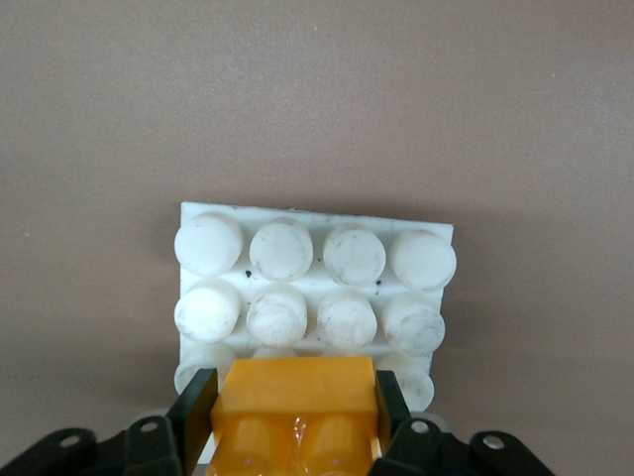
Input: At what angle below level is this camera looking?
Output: Approx. 78°
